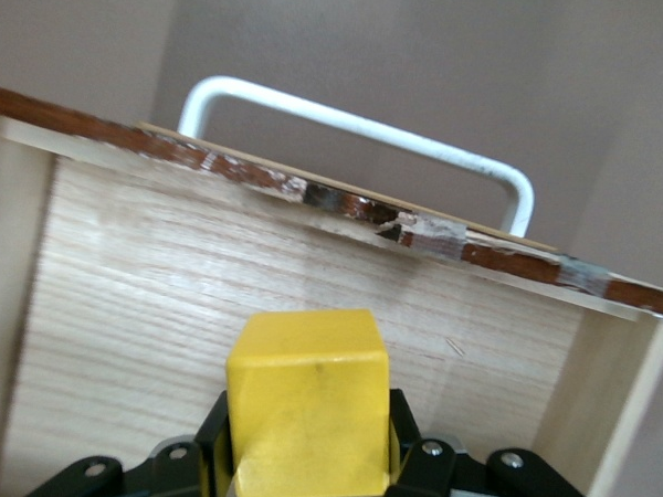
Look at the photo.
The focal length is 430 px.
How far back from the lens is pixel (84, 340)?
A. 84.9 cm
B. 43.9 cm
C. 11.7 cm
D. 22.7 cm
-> D
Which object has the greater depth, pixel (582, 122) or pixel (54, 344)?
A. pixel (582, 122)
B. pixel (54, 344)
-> A
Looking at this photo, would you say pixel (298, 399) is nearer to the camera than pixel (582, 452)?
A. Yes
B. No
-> A
